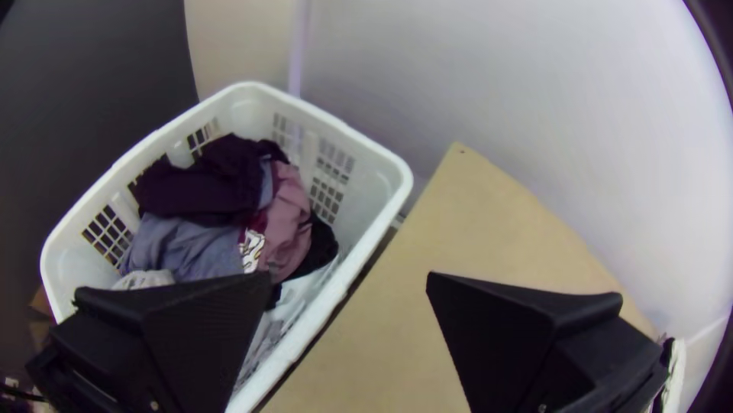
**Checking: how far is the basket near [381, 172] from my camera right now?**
approx. 433 mm

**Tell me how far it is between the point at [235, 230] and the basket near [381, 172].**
approx. 268 mm

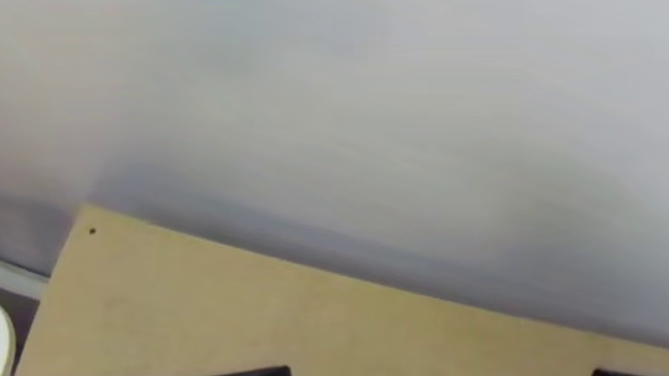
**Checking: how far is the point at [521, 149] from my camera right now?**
approx. 449 mm

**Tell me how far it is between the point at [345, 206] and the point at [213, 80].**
approx. 201 mm

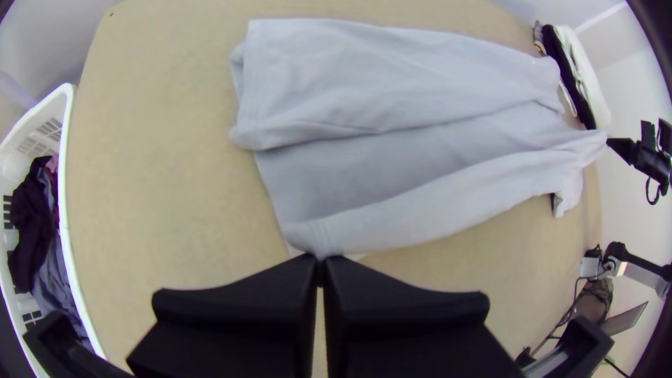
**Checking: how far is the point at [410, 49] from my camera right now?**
approx. 237 mm

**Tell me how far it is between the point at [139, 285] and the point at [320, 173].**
approx. 210 mm

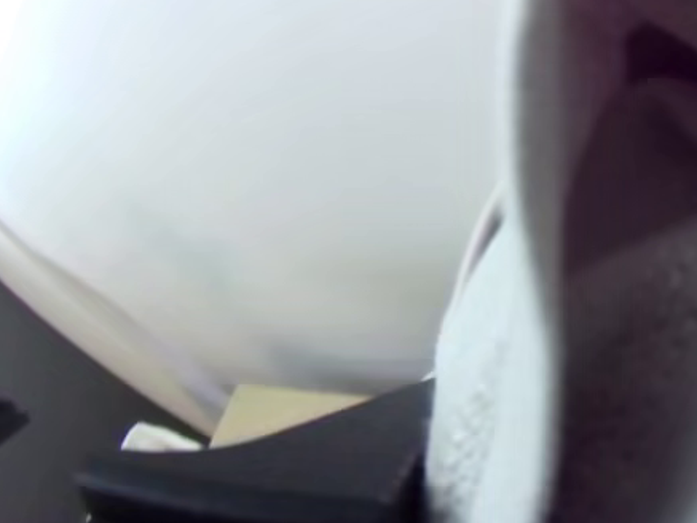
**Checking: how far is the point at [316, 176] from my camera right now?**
approx. 502 mm

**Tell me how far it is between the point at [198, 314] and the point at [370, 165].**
approx. 567 mm

